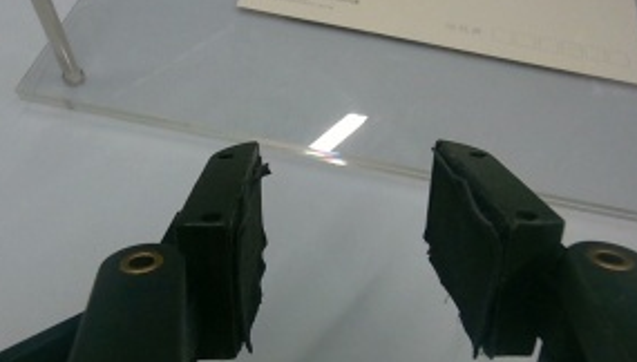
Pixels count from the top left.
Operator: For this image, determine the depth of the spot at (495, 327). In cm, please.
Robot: 8.3 centimetres.
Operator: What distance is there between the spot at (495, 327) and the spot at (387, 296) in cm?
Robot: 6.7 centimetres.
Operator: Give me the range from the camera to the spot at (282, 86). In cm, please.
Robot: 19.4 centimetres.
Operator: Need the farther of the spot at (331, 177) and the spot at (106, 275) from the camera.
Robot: The spot at (331, 177).
